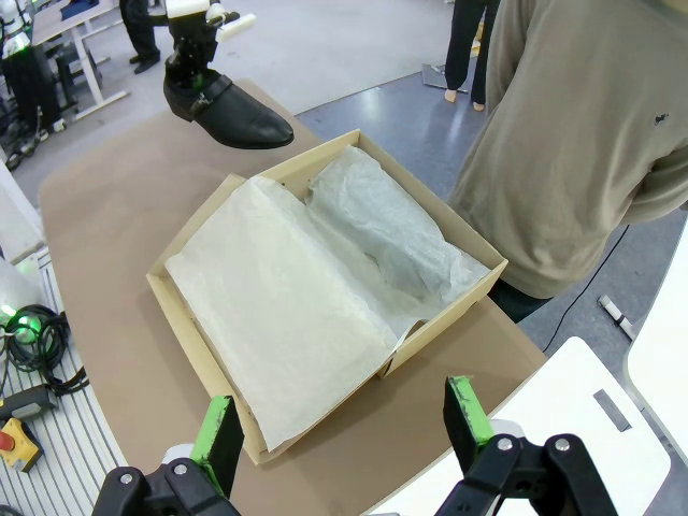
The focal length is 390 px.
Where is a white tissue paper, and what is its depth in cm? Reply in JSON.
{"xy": [302, 317], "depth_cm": 47.0}
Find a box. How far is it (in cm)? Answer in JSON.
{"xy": [297, 171], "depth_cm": 60.0}
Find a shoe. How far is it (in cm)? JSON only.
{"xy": [230, 115], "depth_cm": 59.1}
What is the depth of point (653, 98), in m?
0.328
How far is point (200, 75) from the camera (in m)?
0.596
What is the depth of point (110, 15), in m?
3.160
